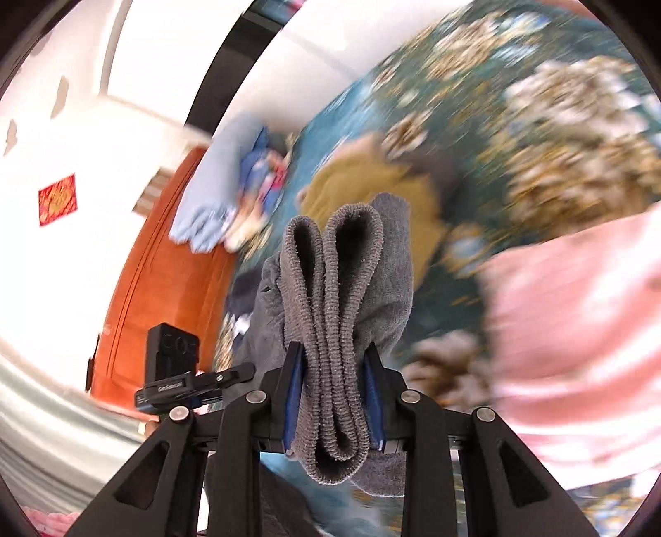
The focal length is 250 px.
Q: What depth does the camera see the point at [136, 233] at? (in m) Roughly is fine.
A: 1.20m.
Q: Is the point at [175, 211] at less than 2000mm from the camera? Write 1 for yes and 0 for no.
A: 1
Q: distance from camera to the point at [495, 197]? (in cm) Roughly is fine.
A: 29cm.
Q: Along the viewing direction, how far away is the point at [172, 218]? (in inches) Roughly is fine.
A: 49in.
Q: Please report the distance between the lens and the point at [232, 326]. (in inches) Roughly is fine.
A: 41in.
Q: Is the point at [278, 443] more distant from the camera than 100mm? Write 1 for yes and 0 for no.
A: 0
